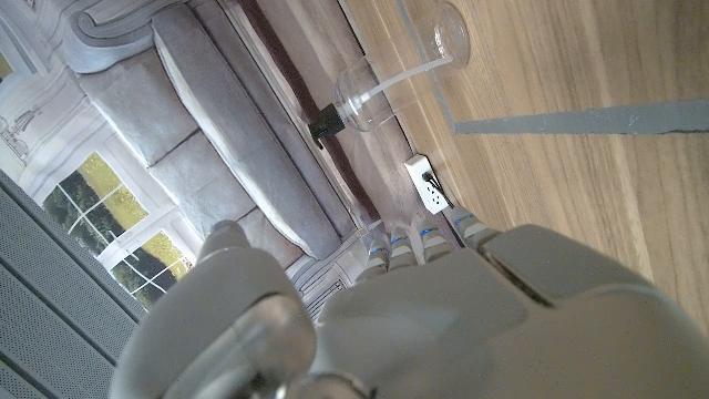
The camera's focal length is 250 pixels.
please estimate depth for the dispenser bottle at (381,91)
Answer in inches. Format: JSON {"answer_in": 10.8}
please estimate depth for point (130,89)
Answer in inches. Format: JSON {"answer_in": 19.1}
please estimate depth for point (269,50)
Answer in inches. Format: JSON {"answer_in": 20.8}
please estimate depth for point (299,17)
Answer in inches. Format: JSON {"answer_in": 21.4}
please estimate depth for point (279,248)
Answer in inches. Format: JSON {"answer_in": 24.4}
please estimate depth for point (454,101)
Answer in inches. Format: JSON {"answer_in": 13.7}
